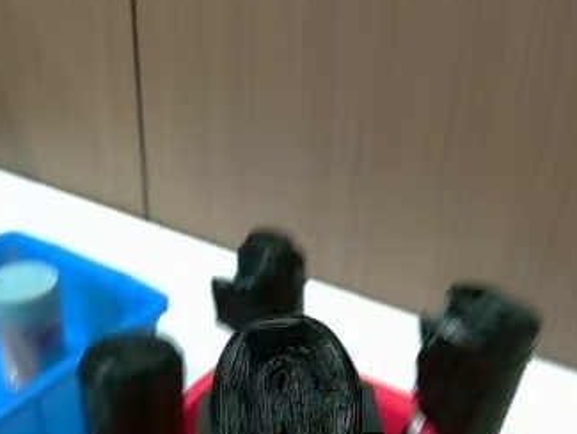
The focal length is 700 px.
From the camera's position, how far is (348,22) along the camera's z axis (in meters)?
0.54

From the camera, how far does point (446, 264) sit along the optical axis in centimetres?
57.9

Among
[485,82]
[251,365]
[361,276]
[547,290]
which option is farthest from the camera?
[361,276]

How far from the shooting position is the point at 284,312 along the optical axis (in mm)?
387

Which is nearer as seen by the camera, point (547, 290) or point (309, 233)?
point (547, 290)

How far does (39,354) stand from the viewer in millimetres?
489

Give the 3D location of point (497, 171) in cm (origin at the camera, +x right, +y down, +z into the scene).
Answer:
(15.6, -3.4, 52.4)

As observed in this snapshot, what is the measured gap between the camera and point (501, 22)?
0.48 metres

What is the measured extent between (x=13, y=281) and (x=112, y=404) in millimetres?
229

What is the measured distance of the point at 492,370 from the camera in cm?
32.6

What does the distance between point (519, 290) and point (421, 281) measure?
81 millimetres

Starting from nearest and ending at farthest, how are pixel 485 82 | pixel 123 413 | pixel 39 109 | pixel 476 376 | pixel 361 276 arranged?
1. pixel 123 413
2. pixel 476 376
3. pixel 485 82
4. pixel 361 276
5. pixel 39 109

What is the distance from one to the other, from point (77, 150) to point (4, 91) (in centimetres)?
11.8

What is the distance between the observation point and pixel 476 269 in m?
0.56

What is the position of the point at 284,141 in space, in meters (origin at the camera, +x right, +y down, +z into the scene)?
(-0.003, -0.067, 0.614)

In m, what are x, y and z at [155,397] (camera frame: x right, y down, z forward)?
(-0.055, 0.074, 0.290)

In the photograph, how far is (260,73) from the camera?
60.0 centimetres

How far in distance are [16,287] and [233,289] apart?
18.0 centimetres

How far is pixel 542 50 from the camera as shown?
0.47 meters

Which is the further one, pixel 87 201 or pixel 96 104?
pixel 87 201

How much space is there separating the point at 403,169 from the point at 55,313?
0.942ft

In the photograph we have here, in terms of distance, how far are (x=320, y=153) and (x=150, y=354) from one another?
338 mm

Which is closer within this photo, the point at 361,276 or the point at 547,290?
the point at 547,290
